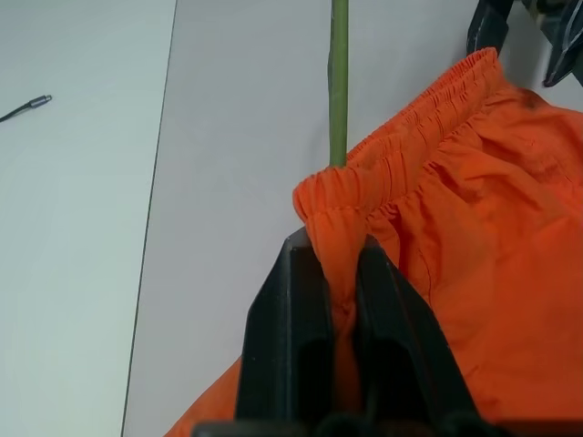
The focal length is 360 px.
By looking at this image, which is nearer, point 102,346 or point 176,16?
point 102,346

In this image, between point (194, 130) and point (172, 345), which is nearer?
point (172, 345)

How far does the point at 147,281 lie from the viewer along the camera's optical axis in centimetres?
28.9

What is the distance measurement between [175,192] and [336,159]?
0.872 feet

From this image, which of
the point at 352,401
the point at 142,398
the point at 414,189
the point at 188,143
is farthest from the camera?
the point at 188,143

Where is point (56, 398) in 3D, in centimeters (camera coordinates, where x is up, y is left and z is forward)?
(-13.5, 17.7, 26.5)

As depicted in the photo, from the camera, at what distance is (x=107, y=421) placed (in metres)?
0.248

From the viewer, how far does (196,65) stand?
0.399m

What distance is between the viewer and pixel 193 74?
394 mm

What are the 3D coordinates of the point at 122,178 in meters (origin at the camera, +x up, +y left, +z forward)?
(0.040, 0.165, 0.348)

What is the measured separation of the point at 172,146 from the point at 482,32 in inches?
10.85

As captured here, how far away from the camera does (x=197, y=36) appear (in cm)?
42.3

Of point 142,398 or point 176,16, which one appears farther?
point 176,16

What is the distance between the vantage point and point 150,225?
1.028 ft

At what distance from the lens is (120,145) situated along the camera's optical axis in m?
0.371

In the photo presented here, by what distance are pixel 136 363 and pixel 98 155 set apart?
22.6 centimetres

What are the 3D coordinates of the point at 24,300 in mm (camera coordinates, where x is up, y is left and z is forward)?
(-73, 237, 313)

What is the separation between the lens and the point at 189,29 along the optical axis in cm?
43.4

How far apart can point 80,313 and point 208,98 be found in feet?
0.771

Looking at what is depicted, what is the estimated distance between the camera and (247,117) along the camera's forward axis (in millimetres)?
340

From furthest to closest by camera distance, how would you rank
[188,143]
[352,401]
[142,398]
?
[188,143]
[142,398]
[352,401]

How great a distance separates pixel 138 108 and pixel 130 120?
0.017 metres

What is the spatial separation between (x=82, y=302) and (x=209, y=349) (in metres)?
0.127
